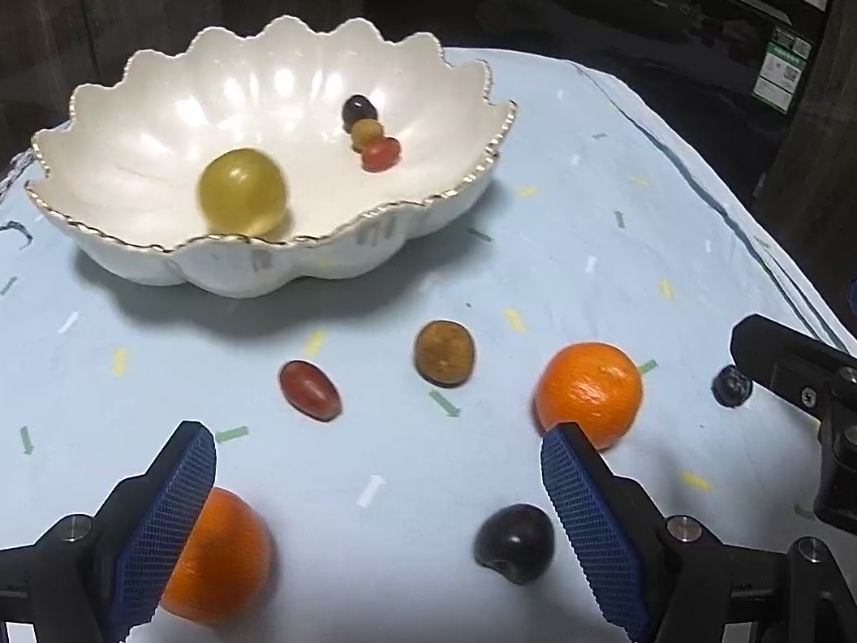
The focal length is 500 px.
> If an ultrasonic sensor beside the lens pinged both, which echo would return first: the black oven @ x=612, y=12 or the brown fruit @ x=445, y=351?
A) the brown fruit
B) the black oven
A
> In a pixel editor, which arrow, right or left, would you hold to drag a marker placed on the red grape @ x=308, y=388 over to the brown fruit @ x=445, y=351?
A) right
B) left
A
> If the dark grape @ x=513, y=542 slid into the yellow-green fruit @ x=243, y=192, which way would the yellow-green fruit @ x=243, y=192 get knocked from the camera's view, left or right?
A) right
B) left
B
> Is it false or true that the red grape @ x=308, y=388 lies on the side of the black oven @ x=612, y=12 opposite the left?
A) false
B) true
A
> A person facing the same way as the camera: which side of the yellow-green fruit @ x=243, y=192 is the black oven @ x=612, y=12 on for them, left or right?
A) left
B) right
B
